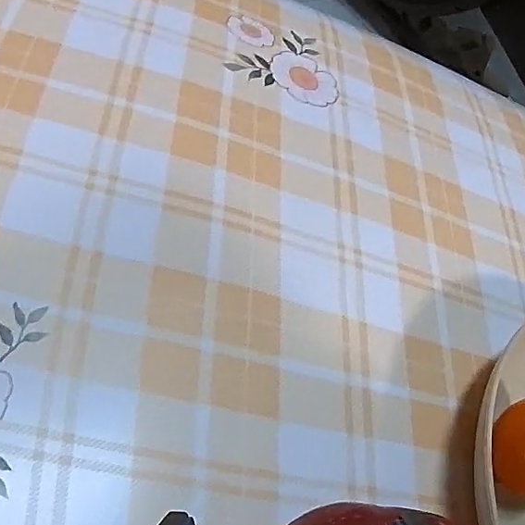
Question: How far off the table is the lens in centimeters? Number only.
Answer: 19.1

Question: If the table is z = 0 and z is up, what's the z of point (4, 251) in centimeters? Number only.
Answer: 0.0

